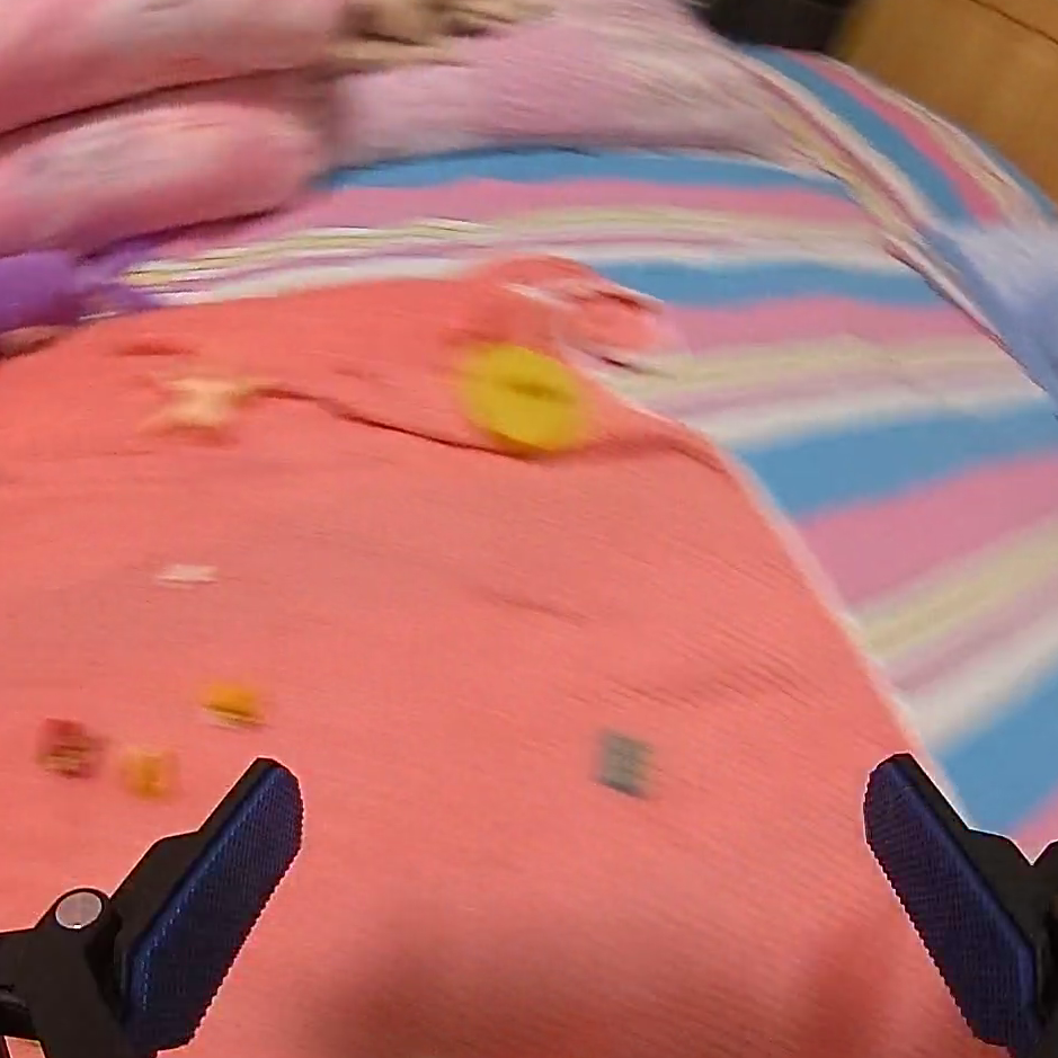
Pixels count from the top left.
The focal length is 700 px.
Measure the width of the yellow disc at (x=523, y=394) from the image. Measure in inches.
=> Around 2.9 in, I'd say.
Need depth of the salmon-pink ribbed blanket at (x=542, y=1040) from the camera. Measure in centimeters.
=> 22.9 cm.
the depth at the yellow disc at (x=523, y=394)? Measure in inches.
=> 16.1 in, roughly.
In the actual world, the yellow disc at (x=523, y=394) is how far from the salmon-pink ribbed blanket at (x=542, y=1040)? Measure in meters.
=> Roughly 0.342 m in a straight line.
